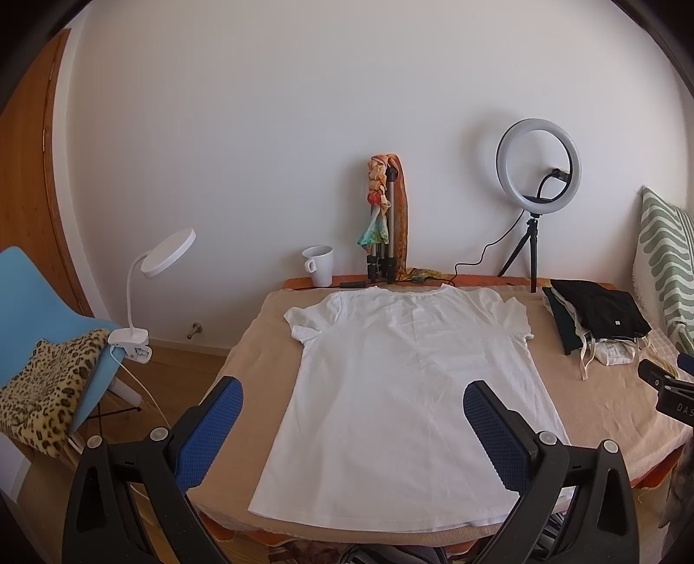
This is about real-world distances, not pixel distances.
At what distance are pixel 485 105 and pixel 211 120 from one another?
2.470 feet

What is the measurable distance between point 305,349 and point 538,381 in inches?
16.66

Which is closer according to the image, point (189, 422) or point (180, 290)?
point (189, 422)

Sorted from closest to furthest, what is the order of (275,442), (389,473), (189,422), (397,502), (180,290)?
(189,422) < (397,502) < (389,473) < (275,442) < (180,290)

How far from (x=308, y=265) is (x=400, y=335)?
30.0 cm

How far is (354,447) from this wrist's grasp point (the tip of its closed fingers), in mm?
235

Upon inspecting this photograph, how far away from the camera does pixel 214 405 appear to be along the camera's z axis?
81mm

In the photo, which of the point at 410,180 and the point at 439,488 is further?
the point at 410,180

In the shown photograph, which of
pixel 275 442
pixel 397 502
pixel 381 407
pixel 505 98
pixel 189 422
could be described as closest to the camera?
pixel 189 422

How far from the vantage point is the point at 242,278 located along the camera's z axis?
83.2 centimetres

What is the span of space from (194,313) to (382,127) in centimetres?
93.4

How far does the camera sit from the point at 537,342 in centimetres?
43.9

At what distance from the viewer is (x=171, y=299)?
92.5 cm

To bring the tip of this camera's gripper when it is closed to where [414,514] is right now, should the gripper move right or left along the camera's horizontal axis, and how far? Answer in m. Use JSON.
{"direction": "right", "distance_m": 0.071}

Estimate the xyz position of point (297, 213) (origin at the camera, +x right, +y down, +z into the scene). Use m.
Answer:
(-0.145, -0.239, 0.699)

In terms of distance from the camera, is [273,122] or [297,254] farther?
[297,254]

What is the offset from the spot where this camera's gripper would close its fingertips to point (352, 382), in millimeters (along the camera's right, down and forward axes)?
(3, 95, 275)

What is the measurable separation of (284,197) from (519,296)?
2.227 feet

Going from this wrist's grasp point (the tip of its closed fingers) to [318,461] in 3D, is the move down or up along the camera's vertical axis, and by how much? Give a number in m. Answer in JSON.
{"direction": "down", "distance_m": 0.170}

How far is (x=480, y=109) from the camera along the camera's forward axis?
0.487 meters

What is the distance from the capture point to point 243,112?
554mm

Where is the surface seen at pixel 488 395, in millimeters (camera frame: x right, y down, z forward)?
(52, 36, 87)

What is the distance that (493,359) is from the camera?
1.358 ft

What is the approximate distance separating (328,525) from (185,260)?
915 mm

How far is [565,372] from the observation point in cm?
35.9

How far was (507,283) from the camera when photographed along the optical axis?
2.201 feet

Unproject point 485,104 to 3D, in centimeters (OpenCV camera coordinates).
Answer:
(34.2, -49.7, 47.7)
